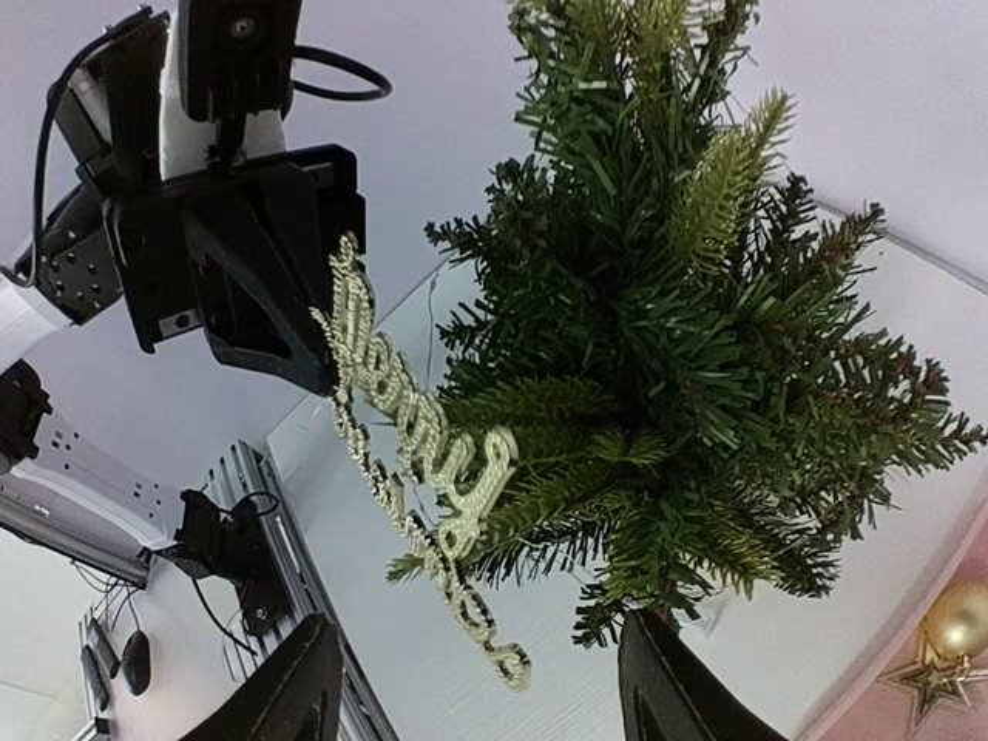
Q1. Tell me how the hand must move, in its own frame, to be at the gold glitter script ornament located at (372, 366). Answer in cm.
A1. 2.5 left / 3.5 up / 5.0 forward

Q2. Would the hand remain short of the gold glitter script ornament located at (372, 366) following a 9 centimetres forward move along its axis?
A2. no

